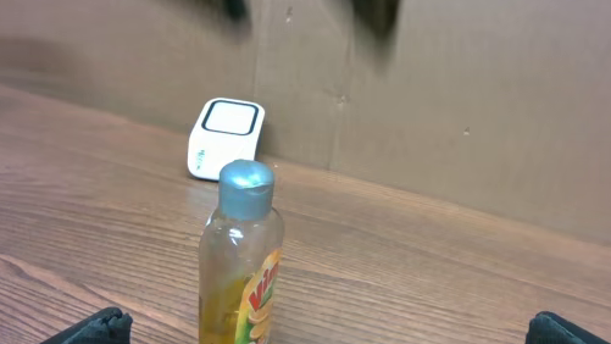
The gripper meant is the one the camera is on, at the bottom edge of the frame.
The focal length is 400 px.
Q: Tell me whether the jaws would still fall short of the yellow bottle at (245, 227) once pushed 200mm along their axis.
A: no
Q: How far must the arm move sideways so the gripper is aligned with the yellow bottle, in mm?
A: left 52mm
